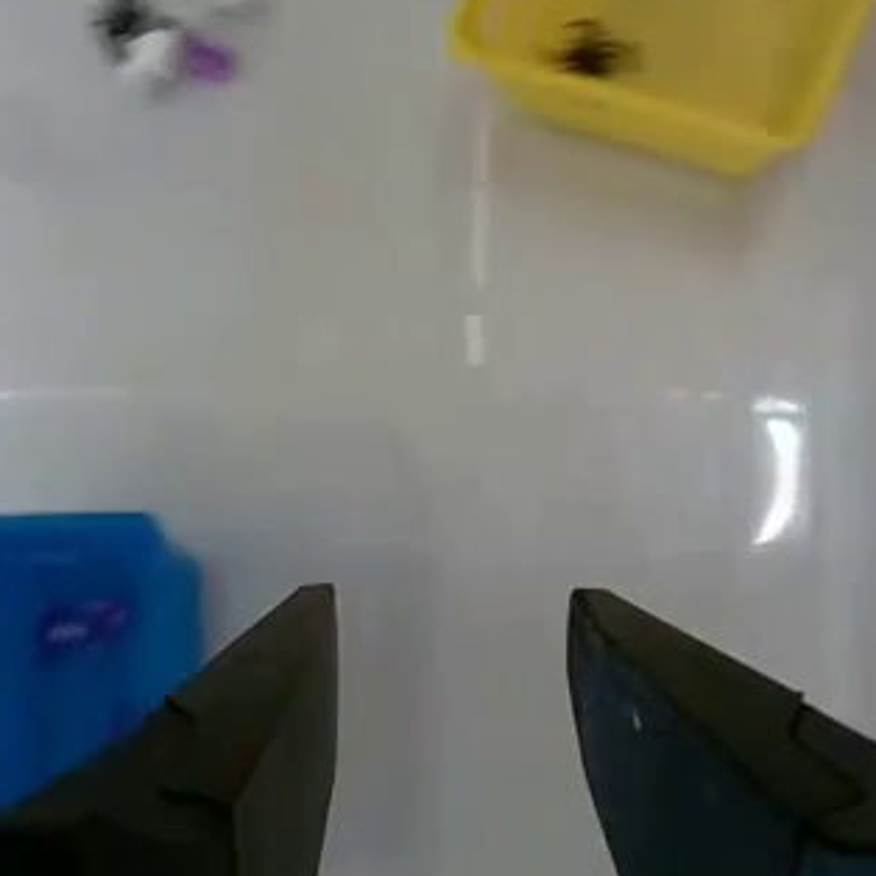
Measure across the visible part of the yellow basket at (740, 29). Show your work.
Real span: about 10.1 cm
Opposite edges: (484, 66), (843, 66)
Span in the image = 843 - 484 = 359 px
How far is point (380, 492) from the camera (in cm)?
32.4
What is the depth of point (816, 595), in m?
0.286
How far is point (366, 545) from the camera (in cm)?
32.3
